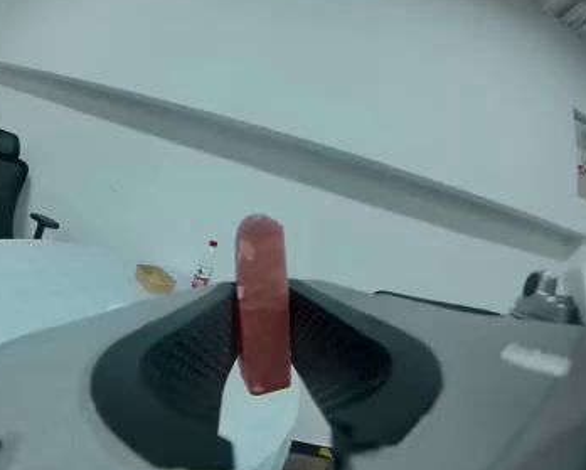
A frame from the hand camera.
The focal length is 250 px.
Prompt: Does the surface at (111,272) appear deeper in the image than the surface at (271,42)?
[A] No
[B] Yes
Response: A

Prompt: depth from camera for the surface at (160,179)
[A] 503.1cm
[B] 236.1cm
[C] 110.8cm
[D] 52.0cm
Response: C

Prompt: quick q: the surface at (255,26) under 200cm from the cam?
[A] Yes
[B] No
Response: A

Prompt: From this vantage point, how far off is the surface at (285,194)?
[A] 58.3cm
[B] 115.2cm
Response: B

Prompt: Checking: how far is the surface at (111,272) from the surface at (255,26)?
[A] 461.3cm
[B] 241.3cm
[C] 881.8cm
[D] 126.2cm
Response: D

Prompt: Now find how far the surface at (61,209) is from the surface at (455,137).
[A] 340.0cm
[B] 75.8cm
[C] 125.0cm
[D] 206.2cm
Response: D

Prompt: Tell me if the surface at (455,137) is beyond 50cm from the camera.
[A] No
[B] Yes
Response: B

